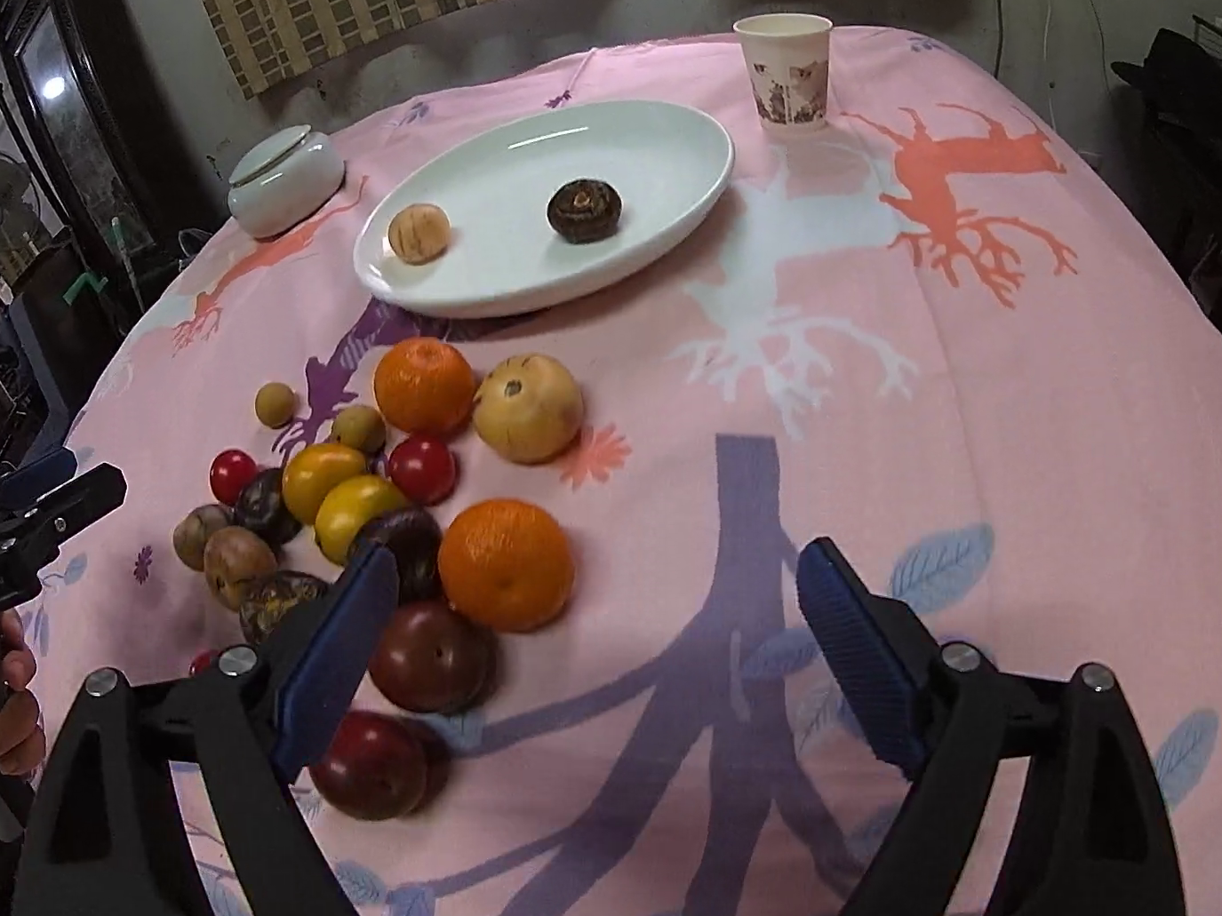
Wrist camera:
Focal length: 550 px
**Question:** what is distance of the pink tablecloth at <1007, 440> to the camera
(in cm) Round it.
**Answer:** Around 17 centimeters.

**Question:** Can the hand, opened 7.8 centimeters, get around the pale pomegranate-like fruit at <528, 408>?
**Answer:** Yep

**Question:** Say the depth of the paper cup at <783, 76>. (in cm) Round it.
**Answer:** I'd estimate 32 centimeters.

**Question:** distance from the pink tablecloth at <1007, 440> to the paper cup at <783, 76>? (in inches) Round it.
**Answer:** 11 inches or so.

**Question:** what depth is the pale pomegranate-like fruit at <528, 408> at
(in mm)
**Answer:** Roughly 213 millimeters from the viewpoint.

